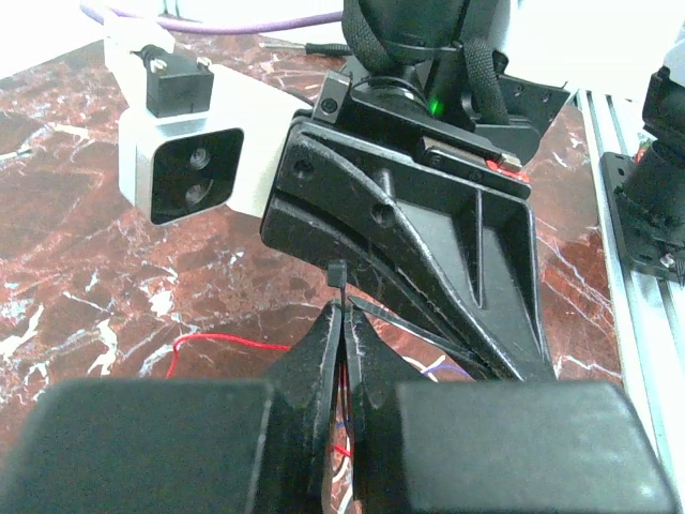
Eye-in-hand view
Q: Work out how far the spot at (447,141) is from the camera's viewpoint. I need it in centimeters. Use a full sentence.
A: The estimated depth of the spot at (447,141) from the camera is 16.8 cm.
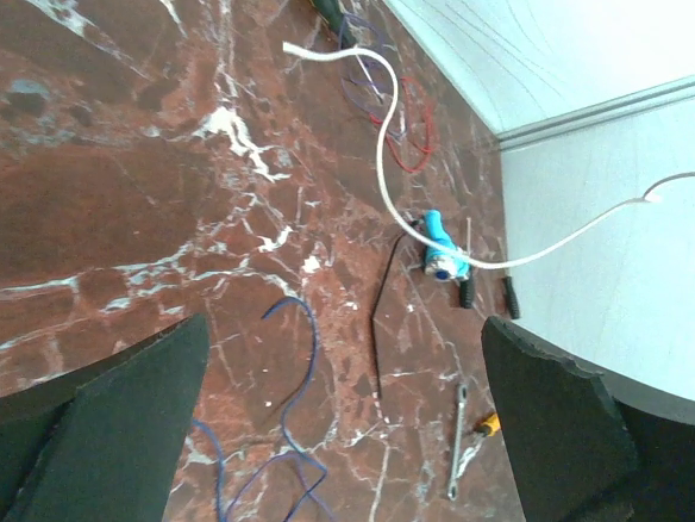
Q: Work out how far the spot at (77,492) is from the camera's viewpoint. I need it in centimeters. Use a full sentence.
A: The estimated depth of the spot at (77,492) from the camera is 7.9 cm.
